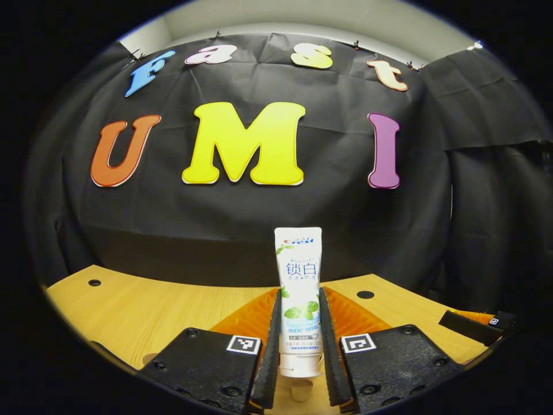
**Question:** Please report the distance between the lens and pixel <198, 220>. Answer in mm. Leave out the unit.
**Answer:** 460

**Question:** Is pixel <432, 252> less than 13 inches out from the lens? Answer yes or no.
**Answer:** no

